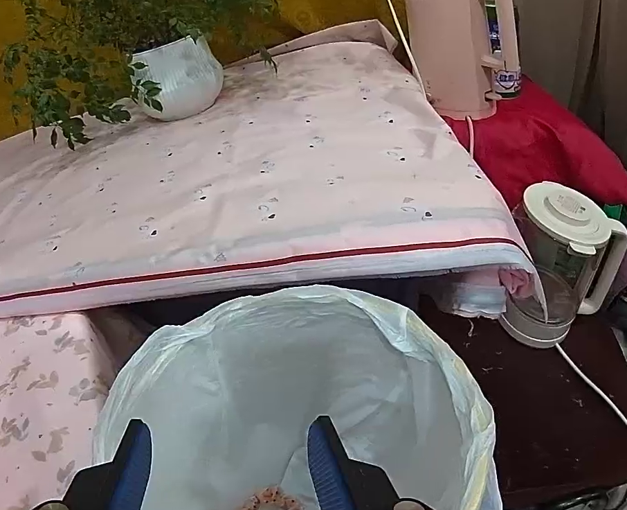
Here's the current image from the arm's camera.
Relative to the camera, the spot at 312,306 sits at a depth of 0.333 metres.
The spot at 307,7 lies at roughly 0.786 metres from the camera.
distance from the spot at 165,67 to the spot at 44,163 is roughly 0.308 metres
